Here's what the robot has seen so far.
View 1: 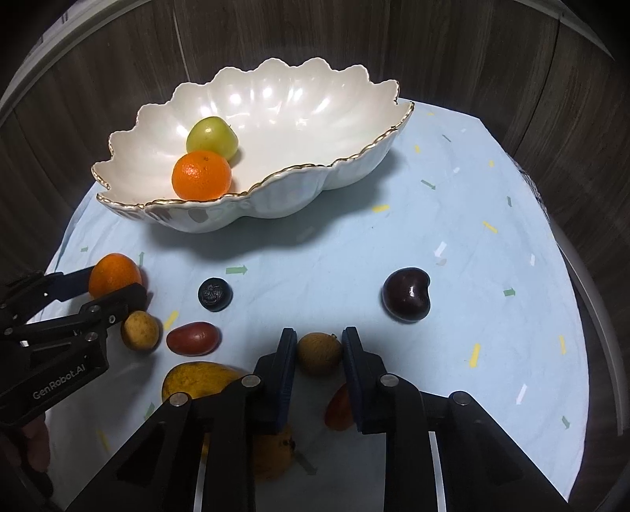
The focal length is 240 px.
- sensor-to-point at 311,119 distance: 0.236 m
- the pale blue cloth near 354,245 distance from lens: 0.160 m
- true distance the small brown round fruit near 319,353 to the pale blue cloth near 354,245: 0.080 m
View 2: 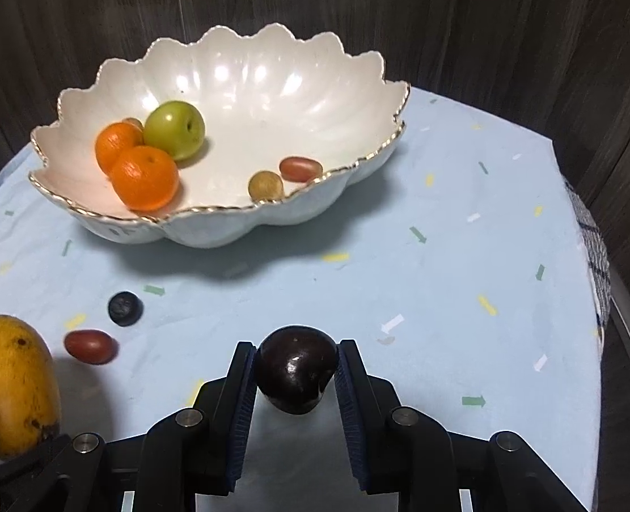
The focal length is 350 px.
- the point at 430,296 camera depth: 0.198 m
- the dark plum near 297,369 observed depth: 0.104 m
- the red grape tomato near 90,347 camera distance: 0.156 m
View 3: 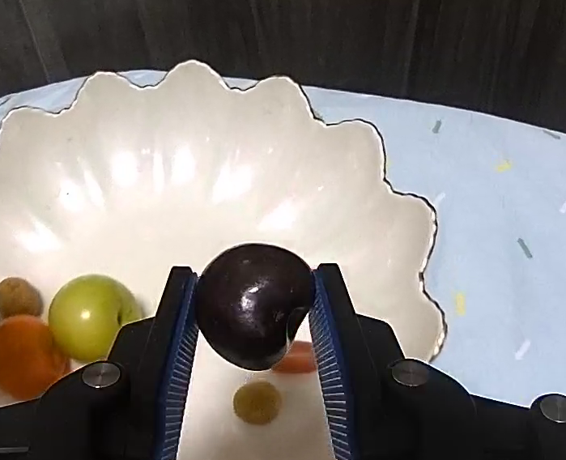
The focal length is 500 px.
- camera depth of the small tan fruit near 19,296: 0.253 m
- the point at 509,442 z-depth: 0.072 m
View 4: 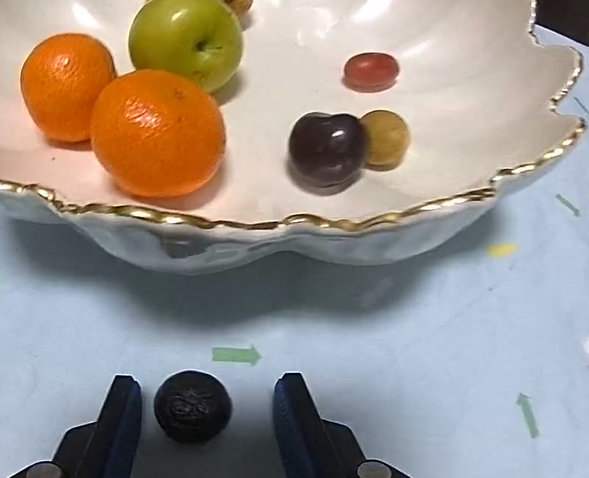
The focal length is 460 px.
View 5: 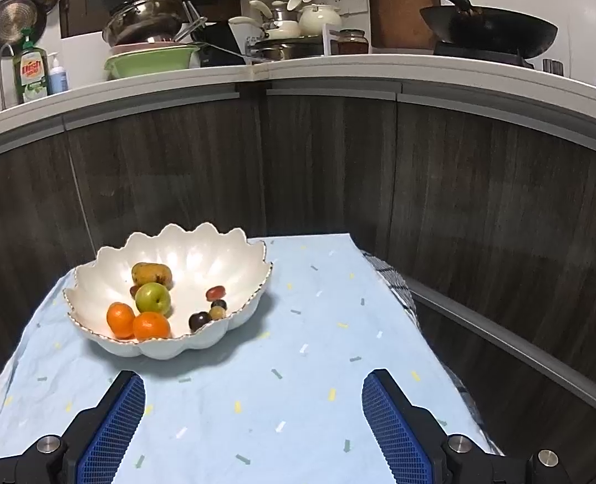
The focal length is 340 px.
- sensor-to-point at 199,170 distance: 0.732 m
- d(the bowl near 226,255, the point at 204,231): 0.059 m
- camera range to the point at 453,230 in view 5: 0.506 m
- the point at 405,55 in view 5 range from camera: 0.441 m
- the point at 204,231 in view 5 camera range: 0.539 m
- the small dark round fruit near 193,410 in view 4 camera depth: 0.114 m
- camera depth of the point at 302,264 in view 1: 0.154 m
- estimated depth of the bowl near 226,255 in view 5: 0.519 m
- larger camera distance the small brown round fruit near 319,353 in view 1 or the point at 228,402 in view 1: The small brown round fruit near 319,353 in view 1
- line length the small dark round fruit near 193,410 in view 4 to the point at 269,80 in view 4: 0.156 m
